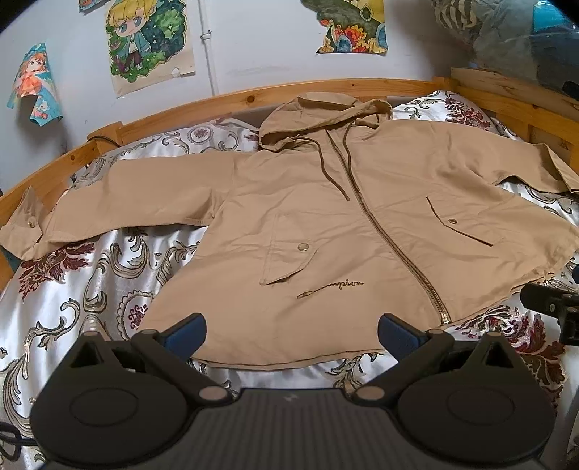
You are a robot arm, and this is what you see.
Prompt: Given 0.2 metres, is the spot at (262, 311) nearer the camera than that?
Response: No

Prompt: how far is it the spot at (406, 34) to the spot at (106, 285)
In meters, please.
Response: 0.995

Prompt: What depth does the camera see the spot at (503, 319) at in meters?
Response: 0.200

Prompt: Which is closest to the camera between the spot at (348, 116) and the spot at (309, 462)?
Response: spot at (309, 462)

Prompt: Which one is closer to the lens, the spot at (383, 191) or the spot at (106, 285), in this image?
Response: spot at (106, 285)

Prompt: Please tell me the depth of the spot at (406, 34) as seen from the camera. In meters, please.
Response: 0.593

